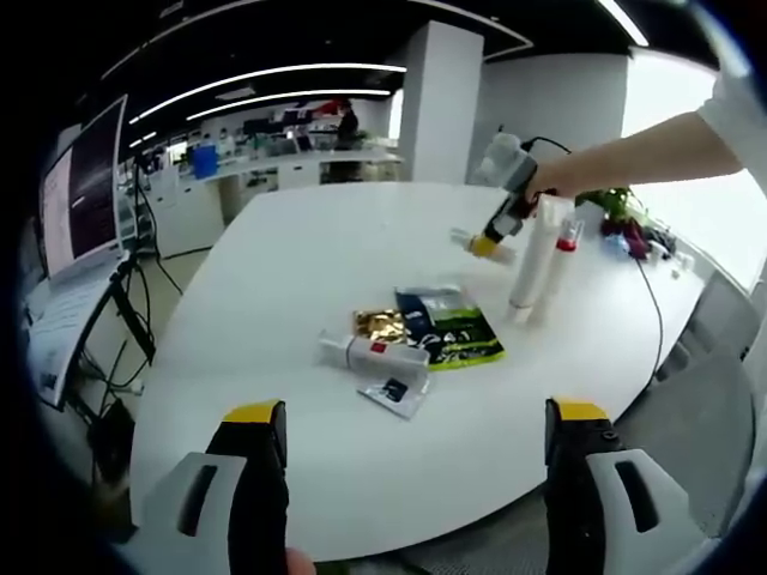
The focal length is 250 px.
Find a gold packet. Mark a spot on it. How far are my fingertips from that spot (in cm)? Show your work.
Where the fingertips would meet: at (403, 392), depth ≈ 12.4 cm
Gold packet: at (379, 324), depth ≈ 32.7 cm
Forward = object depth − fingertip depth = 32.7 − 12.4 = 20.3 cm
Right of the fingertips ≈ -3.5 cm
Down from the fingertips ≈ -1.3 cm
Straight-line distance = √(forward² + right² + down²) = √(20.3² + (-3.5)² + (-1.3)²) = 20.6 cm
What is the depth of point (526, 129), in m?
2.27
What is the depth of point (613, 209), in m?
0.74
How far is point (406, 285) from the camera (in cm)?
40.5
